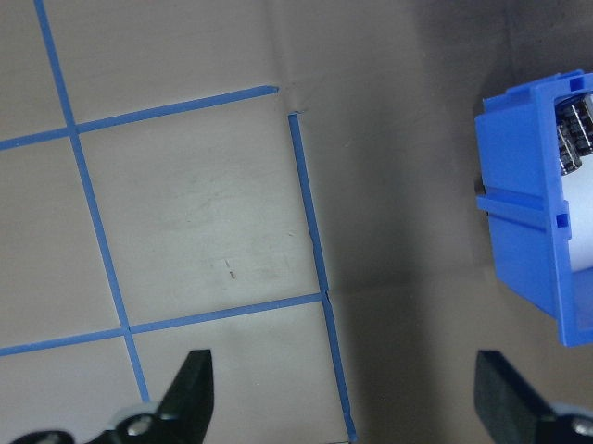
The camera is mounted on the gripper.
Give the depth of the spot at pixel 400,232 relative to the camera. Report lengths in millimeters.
483 mm

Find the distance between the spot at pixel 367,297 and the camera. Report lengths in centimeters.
49.8 cm

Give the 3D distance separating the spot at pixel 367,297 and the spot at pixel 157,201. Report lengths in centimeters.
26.4 cm

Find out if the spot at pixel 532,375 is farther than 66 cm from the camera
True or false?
false

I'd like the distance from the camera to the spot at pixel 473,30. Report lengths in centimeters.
44.4 cm

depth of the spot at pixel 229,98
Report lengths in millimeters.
463 mm

